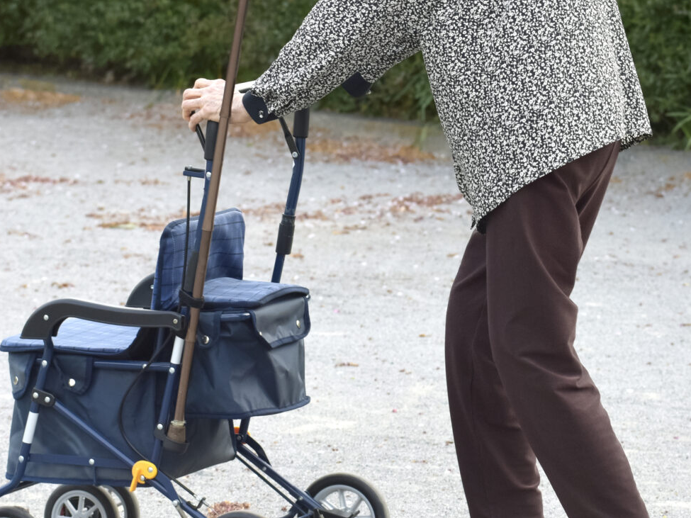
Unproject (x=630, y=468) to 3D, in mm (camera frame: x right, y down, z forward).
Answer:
(648, 476, 4715)

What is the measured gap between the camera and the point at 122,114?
11.9 meters

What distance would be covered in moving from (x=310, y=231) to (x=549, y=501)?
12.0 feet

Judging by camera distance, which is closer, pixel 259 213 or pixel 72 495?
pixel 72 495

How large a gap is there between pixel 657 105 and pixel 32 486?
5.51 m

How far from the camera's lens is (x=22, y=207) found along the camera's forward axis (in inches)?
373

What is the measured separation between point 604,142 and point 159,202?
214 inches

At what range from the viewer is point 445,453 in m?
5.78

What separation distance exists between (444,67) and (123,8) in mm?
7717

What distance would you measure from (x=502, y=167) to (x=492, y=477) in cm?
77

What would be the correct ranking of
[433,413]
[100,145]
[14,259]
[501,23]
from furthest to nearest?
1. [100,145]
2. [14,259]
3. [433,413]
4. [501,23]

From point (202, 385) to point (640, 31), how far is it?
5.83 meters

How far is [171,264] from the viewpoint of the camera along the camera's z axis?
4645 mm

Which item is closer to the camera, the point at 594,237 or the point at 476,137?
the point at 476,137

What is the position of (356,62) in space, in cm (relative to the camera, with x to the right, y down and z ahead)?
(2, -42, 440)

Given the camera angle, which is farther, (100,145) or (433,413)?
(100,145)

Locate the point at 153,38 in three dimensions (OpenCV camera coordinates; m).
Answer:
(-1.12, -1.28, 11.84)

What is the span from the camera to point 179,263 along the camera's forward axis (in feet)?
15.2

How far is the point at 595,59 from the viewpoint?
4.38 metres

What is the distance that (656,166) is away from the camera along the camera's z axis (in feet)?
32.5

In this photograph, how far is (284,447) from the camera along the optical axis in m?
5.77

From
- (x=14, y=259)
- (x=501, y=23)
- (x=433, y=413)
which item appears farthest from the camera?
(x=14, y=259)

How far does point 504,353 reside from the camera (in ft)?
14.3
